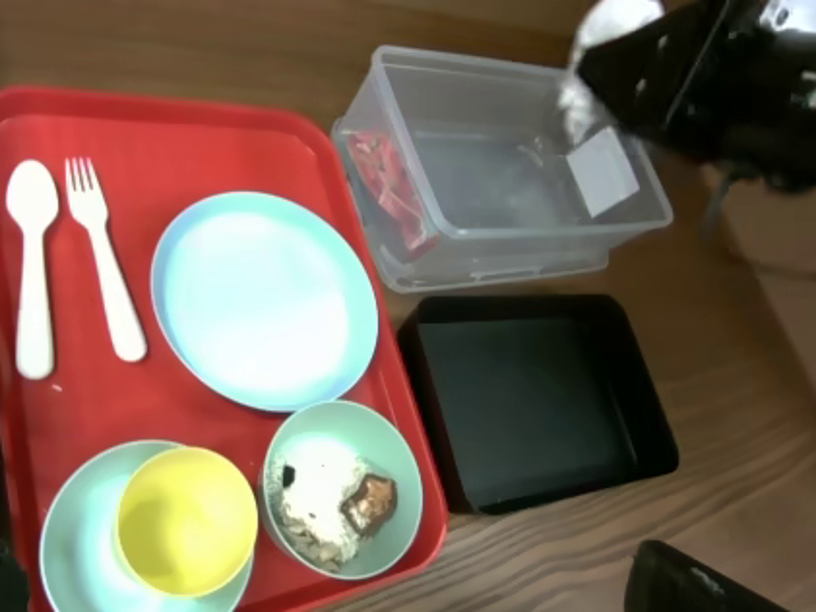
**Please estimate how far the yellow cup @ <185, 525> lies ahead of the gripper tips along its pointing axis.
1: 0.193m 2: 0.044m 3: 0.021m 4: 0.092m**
1

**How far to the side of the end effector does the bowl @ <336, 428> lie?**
0.007m to the right

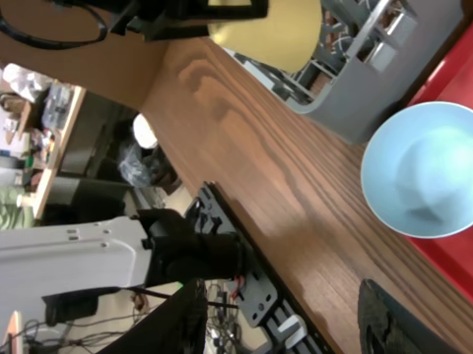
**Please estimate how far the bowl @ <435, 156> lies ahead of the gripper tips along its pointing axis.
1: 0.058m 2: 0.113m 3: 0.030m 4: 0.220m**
4

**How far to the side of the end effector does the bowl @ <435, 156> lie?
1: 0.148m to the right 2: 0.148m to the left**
1

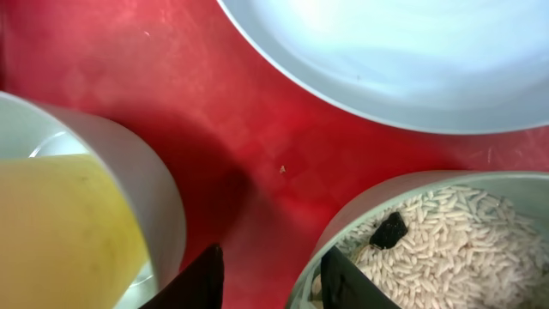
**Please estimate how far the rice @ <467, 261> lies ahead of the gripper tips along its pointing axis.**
0.016m

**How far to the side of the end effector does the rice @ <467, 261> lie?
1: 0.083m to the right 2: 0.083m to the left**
1

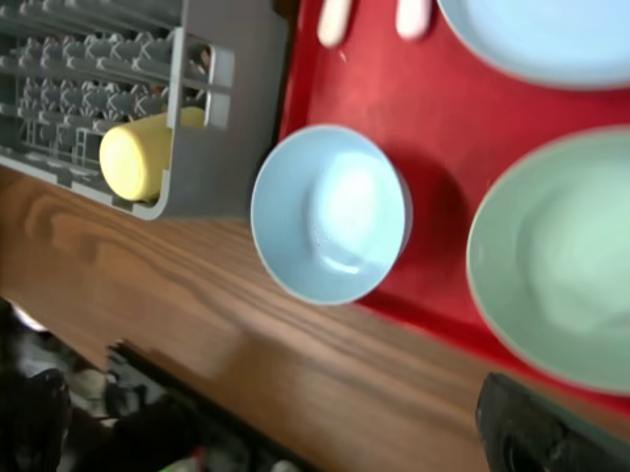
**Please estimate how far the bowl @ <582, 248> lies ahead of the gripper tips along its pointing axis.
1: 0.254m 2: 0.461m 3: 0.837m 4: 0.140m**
4

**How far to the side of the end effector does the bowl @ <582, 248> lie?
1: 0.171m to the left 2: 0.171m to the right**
2

